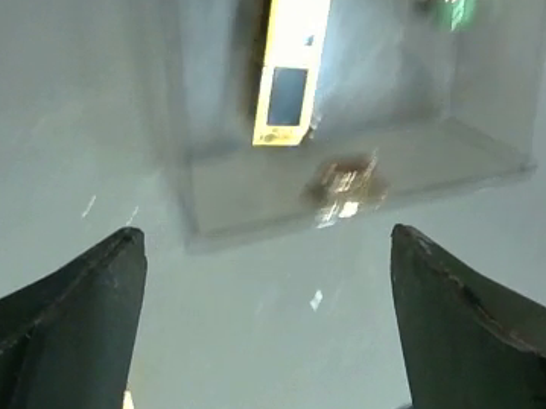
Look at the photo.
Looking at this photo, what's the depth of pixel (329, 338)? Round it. 37 centimetres
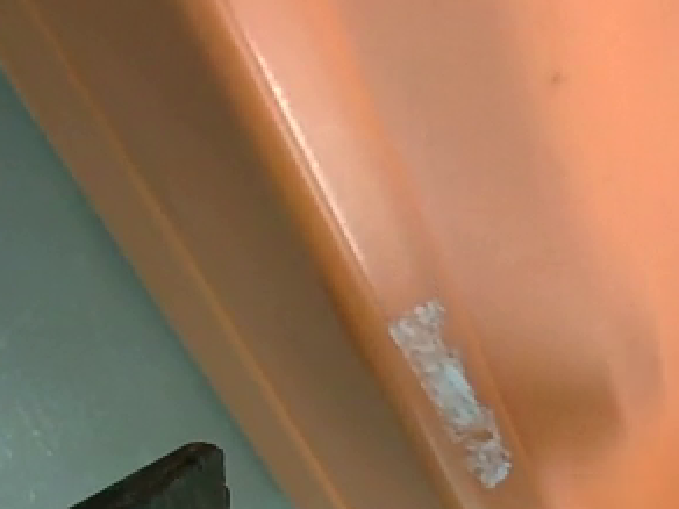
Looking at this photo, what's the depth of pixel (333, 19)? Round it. 11 centimetres
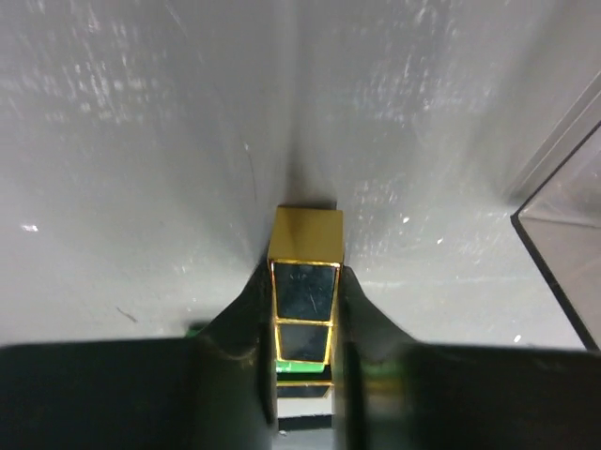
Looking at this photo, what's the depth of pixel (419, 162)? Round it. 12 centimetres
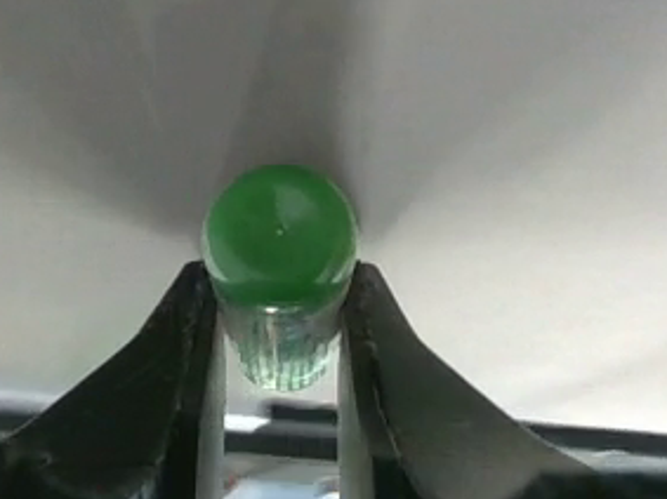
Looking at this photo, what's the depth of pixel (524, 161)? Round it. 12 centimetres
